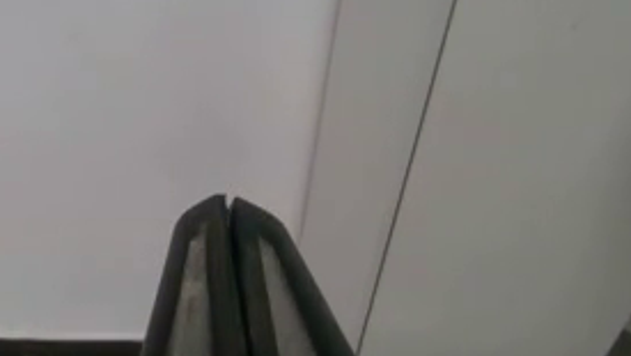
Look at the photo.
Measure how much further back the point at (58, 324) is relative to the point at (26, 58).
Answer:
9.2in
How far is it from the point at (26, 65) over to the point at (200, 143)?
Answer:
7.9in
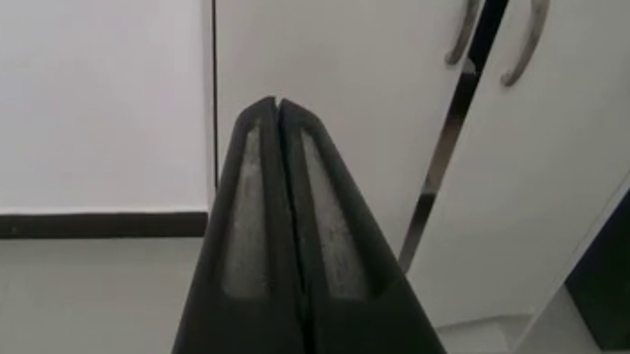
How far is it from the point at (562, 318) over to the point at (67, 18)?
Answer:
36.1in
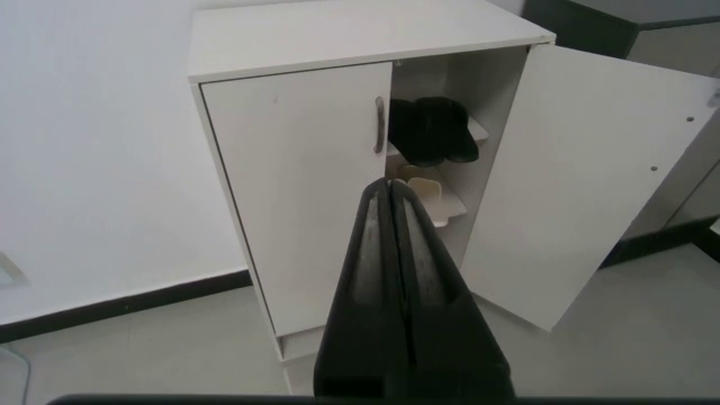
How far is it from the point at (127, 360) over to the point at (117, 51)?
Answer:
27.7in
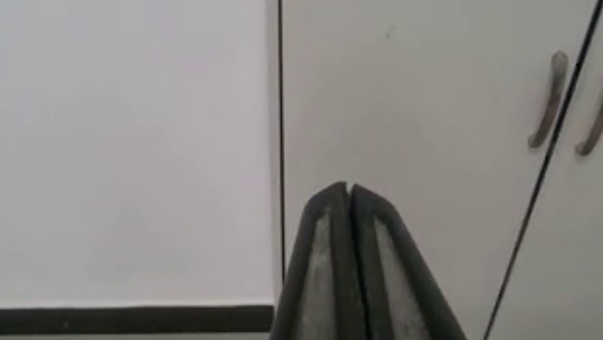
How far is it from the point at (102, 300) over to the point at (212, 302)?
Answer:
7.0in
